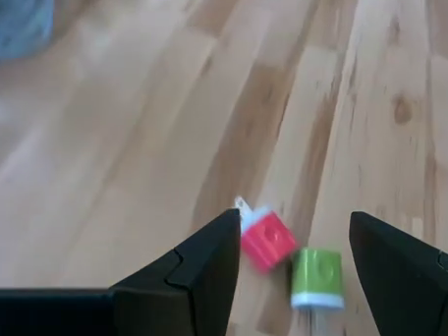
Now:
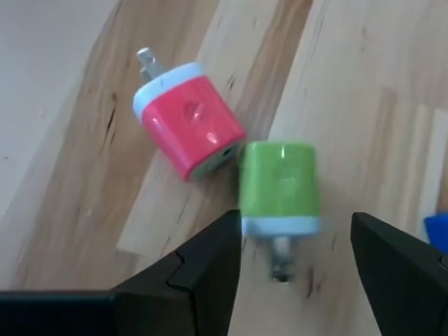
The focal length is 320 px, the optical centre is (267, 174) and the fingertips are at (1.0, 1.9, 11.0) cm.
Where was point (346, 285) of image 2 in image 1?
out of view
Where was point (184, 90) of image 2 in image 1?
[262, 221]
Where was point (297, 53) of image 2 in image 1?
[320, 185]
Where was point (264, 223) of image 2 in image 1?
[306, 298]
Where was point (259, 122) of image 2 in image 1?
[301, 234]
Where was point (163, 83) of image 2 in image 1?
[252, 218]
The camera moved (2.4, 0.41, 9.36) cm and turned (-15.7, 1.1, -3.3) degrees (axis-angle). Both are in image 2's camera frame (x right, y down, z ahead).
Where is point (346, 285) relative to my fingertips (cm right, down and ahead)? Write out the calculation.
In image 1: out of view, so can't triangulate
Depth ≈ 14.3 cm
Right of the camera = (x − centre x) × depth / focal length = (346 − 267) × 14.3 / 320 = 3.5 cm
Down from the camera = (y − centre y) × depth / focal length = (285 − 174) × 14.3 / 320 = 5.0 cm
Offset = (right, down, depth) − fingertips = (3.5, 5.0, 14.3) − (1.0, 1.9, 11.0) = (2.5, 3.1, 3.3) cm
Between the fingers? no
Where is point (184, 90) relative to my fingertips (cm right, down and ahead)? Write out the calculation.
In image 1: (262, 221)
Lens distortion: small
With the camera's turn undone = (262, 221) rotated by (15.7, -1.1, 3.3) degrees = (256, 132)
Shift in x = 256 − 184 = 72 px
Pixels from centre = 256 − 267 = -11 px
Depth = (focal length × move right − pixels from centre × move ahead) / shift = (320 × 2.4 − (-11) × 9.36) / 72 = (768 − (-102.96)) / 72 = 870.96 / 72 = 12.1 cm
Right of the camera = (x − centre x) × depth / focal length = (184 − 267) × 12.1 / 320 = -3.1 cm
Down from the camera = (y − centre y) × depth / focal length = (90 − 174) × 12.1 / 320 = -3.2 cm
Offset = (right, down, depth) − fingertips = (-3.1, -3.2, 12.1) − (1.0, 1.9, 11.0) = (-4.1, -5.1, 1.1) cm
Between the fingers? no
